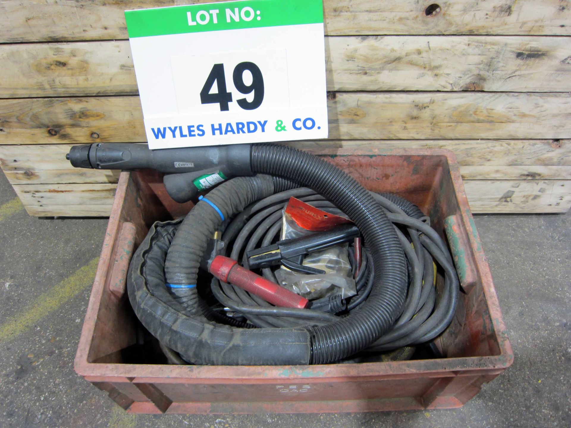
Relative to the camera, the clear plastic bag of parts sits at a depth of 75 centimetres.
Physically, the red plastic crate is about 57 centimetres in length.
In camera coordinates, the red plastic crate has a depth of 62 centimetres.
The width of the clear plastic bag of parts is 14 centimetres.
